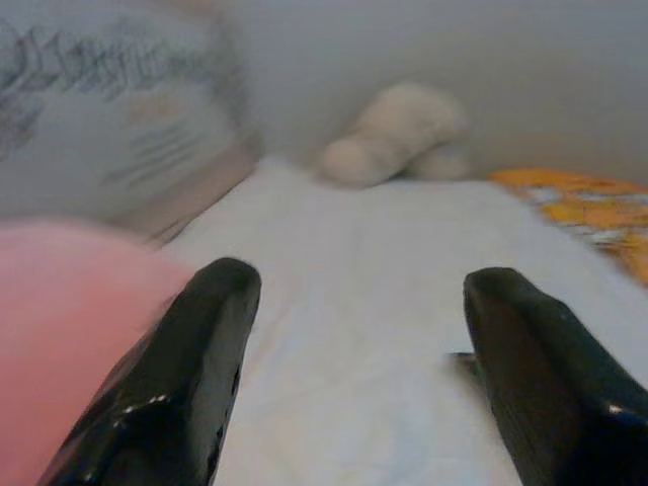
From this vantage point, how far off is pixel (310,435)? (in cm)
Close to 34.6 centimetres.

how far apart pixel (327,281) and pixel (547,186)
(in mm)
855 millimetres

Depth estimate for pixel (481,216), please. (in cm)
The camera is 90.6 centimetres from pixel (481,216).

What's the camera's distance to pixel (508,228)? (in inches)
33.5 inches, roughly.

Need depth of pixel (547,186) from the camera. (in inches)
Somewhere near 45.6 inches.

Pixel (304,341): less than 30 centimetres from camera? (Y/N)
N

